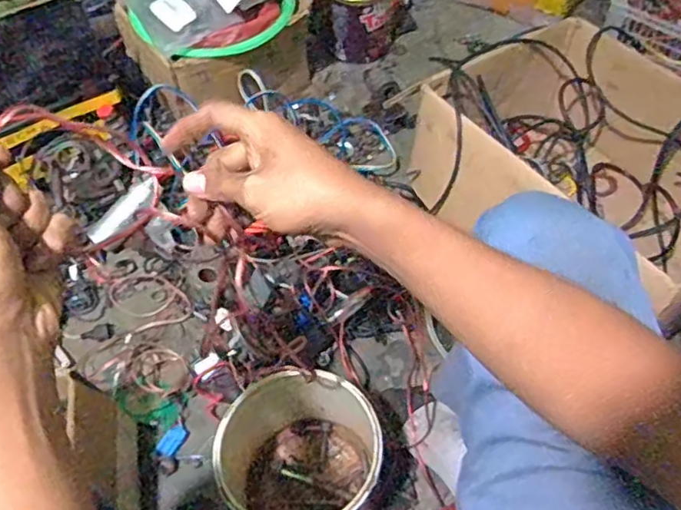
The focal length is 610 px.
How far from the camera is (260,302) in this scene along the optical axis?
35.86 inches

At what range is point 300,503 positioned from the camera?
799mm

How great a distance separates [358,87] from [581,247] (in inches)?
33.72

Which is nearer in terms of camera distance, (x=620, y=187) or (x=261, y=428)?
(x=261, y=428)

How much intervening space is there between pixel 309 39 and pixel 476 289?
0.933 metres

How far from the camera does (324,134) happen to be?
1.194 m

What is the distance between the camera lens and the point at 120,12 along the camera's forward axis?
1.048 metres

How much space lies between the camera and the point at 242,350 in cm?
89.2

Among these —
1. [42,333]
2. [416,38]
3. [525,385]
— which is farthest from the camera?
[416,38]

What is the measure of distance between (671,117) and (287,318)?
697 mm

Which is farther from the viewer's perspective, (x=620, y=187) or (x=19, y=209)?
(x=620, y=187)

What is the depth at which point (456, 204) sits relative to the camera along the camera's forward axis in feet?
2.901

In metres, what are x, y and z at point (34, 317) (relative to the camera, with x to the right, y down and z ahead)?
(-0.167, 0.034, 0.345)

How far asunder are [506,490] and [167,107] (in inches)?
37.02

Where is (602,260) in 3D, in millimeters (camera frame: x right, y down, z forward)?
(190, 4, 427)

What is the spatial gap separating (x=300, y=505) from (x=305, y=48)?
81.7 centimetres

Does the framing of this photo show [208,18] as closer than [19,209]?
No

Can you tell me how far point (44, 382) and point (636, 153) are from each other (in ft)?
3.227

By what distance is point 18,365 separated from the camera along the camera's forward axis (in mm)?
332

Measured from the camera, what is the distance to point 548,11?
4.051 feet

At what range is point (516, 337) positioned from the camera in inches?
14.86

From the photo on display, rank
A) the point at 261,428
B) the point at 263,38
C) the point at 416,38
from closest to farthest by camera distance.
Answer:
the point at 261,428 → the point at 263,38 → the point at 416,38

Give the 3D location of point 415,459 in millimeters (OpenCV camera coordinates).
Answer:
(103, 279, 820)
